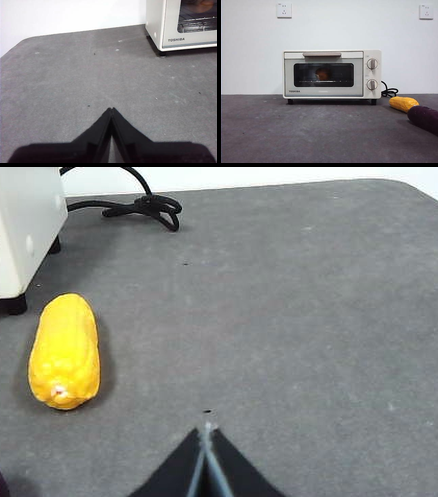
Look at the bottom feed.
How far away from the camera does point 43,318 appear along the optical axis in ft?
1.168

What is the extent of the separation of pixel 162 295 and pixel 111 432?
188 millimetres

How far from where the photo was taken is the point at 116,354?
0.371m

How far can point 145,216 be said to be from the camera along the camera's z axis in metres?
0.660

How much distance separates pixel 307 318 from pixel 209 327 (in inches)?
3.43

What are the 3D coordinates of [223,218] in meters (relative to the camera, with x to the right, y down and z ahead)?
(0.006, -0.154, 0.646)

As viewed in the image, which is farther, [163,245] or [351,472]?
[163,245]

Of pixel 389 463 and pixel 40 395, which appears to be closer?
pixel 389 463

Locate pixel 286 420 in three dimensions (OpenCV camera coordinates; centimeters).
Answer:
(4.4, 5.8, 30.6)

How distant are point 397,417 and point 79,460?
20.3 centimetres

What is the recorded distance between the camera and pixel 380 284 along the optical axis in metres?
0.470

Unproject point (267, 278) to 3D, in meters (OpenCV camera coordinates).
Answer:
(0.050, -0.055, 0.486)

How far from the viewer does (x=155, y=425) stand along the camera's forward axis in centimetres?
30.2

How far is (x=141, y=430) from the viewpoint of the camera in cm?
29.8

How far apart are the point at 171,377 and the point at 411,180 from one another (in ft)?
2.127

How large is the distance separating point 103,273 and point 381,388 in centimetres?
30.9

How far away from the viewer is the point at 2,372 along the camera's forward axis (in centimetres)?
35.2

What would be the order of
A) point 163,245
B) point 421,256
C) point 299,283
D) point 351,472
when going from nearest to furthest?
point 351,472 < point 299,283 < point 421,256 < point 163,245

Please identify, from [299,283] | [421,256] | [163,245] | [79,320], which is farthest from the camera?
[163,245]

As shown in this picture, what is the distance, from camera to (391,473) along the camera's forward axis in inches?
10.56

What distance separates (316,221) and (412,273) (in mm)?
175

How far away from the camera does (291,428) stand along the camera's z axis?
0.980 ft

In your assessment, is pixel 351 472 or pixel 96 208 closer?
pixel 351 472
